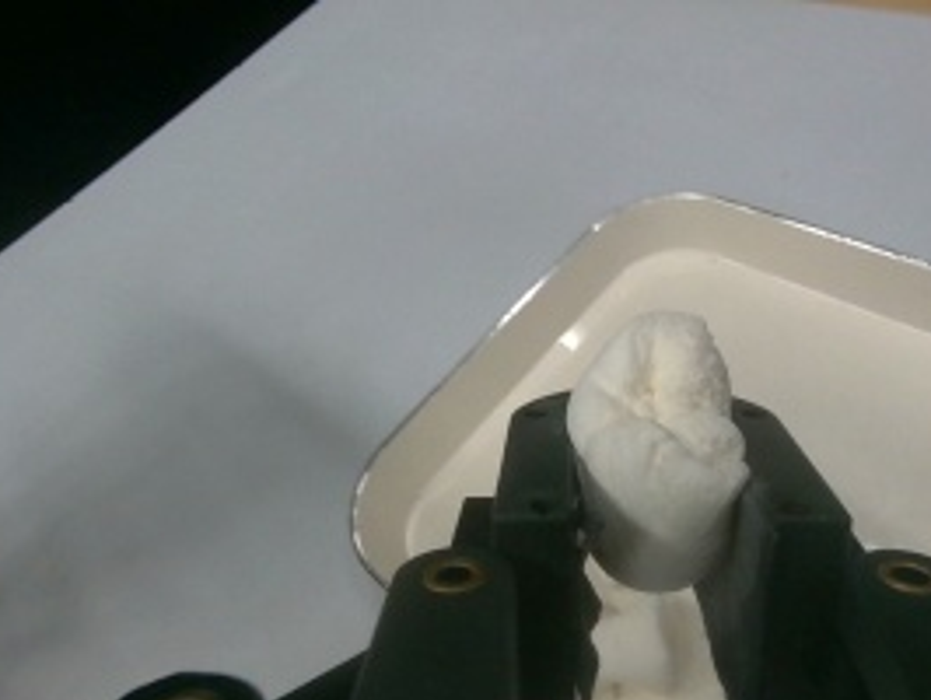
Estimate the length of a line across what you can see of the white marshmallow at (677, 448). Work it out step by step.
True span ≈ 2.0 cm
Edges: (578, 468), (740, 436)
Span in pixels = sqrt((740 - 578)^2 + (468 - 436)^2) = 165 px
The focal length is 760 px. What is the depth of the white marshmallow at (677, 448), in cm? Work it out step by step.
Depth = focal length * true span / span in pixels = 760 * 2.0 / 165 = 9.2 cm
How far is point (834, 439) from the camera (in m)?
0.195
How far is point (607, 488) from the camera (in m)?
0.090
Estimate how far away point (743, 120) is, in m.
0.281
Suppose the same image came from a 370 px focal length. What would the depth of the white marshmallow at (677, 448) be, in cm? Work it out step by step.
Depth = focal length * true span / span in pixels = 370 * 2.0 / 165 = 4.5 cm
